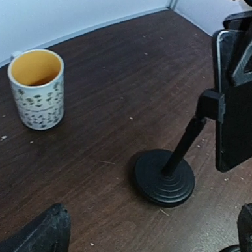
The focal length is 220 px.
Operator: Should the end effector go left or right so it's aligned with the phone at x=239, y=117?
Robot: Right.
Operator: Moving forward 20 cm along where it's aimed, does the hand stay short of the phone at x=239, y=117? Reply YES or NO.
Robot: NO.
